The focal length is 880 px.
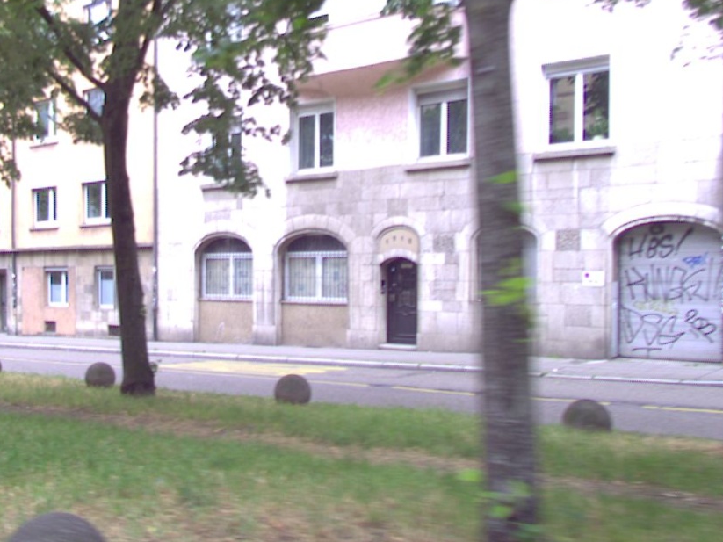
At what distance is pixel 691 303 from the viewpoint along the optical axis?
702 inches

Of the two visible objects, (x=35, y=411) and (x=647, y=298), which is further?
(x=647, y=298)

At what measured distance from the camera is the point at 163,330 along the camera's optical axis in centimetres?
2605

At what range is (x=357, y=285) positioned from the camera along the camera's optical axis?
21.9 meters

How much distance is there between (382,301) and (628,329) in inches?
231

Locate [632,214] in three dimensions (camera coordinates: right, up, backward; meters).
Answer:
(5.28, 1.07, -18.11)

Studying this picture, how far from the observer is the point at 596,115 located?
18.9m

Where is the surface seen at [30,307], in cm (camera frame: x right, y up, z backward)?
(-1192, -126, -3040)

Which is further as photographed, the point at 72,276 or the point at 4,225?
the point at 4,225

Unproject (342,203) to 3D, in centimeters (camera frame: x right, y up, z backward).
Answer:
(-54, 165, -2219)

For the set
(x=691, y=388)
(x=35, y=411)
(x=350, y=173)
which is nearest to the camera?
(x=35, y=411)

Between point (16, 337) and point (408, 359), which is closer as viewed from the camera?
point (408, 359)

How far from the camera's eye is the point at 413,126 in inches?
837

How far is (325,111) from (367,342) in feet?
19.4

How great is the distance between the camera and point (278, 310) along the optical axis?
23.6 m

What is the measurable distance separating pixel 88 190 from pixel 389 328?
1319cm

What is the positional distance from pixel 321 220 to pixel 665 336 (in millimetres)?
8678

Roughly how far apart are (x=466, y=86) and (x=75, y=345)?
25.4 metres

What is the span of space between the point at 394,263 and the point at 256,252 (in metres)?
4.21

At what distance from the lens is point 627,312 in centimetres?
1849

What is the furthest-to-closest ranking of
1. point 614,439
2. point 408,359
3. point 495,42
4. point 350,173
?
point 350,173
point 408,359
point 614,439
point 495,42

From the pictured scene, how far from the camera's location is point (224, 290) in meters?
25.1

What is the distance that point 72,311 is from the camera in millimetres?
28852
